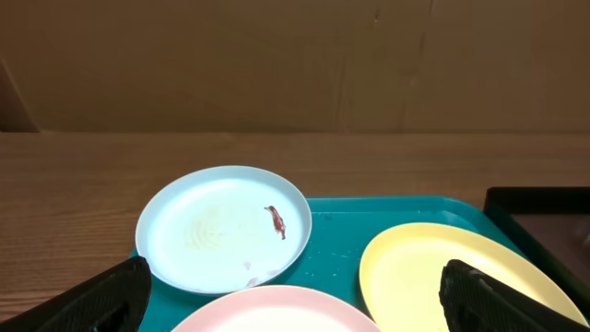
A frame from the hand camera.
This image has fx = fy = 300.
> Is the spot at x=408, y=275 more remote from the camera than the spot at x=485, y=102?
nope
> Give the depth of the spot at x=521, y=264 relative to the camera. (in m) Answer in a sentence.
The distance between the lens and the spot at x=521, y=264 is 0.298 metres.
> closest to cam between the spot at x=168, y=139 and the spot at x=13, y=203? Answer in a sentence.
Of the spot at x=168, y=139 and the spot at x=13, y=203, the shallower in depth is the spot at x=13, y=203.
